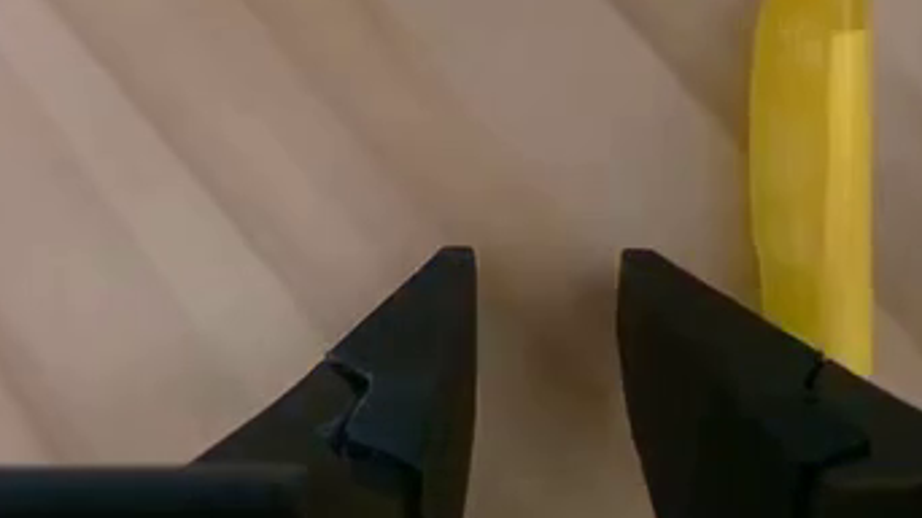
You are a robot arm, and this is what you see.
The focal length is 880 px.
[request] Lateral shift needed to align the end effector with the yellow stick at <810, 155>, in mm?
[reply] Right 29 millimetres.
